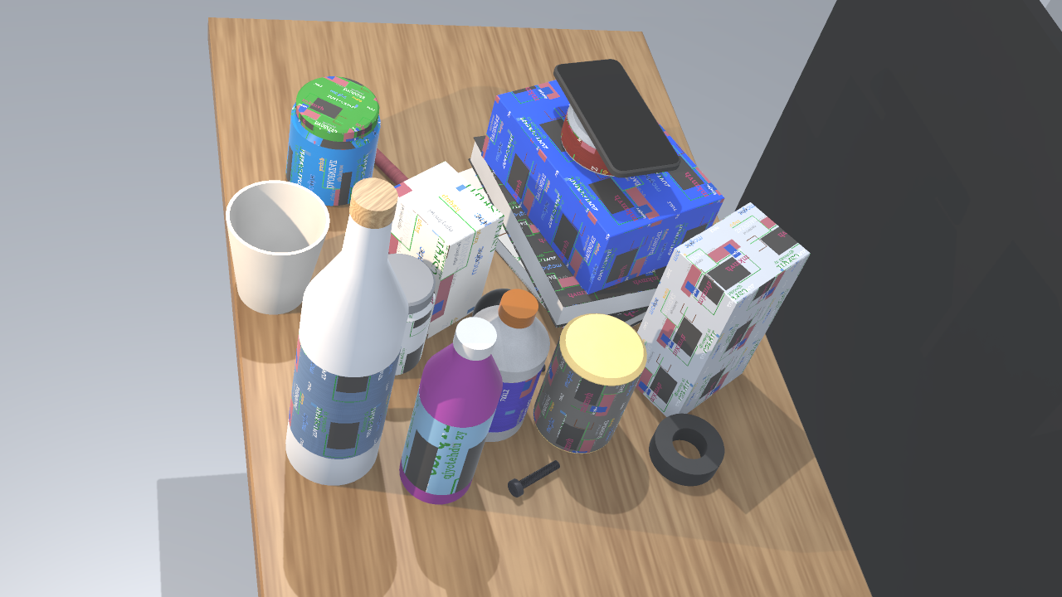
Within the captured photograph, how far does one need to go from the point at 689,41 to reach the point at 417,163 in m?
1.763

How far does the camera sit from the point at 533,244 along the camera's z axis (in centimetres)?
117.6

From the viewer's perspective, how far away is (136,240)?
2.202 metres

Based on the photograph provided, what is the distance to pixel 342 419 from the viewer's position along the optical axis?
37.43 inches

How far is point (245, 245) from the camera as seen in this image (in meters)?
1.040

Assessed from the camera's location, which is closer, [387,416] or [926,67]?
[387,416]

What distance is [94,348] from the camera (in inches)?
80.39

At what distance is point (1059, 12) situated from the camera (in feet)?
10.975

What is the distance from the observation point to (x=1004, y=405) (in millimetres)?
1271

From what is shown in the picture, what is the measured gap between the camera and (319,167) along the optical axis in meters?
1.172

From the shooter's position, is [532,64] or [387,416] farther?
[532,64]

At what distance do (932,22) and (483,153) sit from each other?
0.522 m

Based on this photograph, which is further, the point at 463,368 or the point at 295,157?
the point at 295,157

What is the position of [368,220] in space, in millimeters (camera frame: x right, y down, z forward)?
(-105, -50, 820)

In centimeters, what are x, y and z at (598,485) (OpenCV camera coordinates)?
(5.8, 16.0, 107.8)

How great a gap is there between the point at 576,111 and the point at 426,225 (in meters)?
0.182

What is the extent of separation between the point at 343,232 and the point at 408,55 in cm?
27.8
